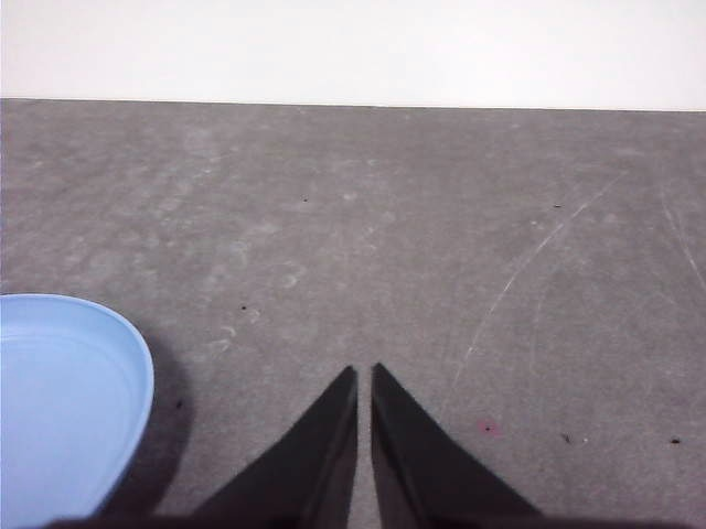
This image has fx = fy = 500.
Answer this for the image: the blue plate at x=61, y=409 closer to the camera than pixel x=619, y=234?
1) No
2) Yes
2)
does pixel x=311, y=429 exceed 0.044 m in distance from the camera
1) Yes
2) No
1)
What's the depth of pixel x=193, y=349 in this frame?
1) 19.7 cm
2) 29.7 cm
2)
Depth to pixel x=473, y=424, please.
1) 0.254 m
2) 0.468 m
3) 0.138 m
1)
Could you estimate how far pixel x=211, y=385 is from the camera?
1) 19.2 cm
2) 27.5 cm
2)
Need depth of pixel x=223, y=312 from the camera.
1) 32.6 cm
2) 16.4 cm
1)
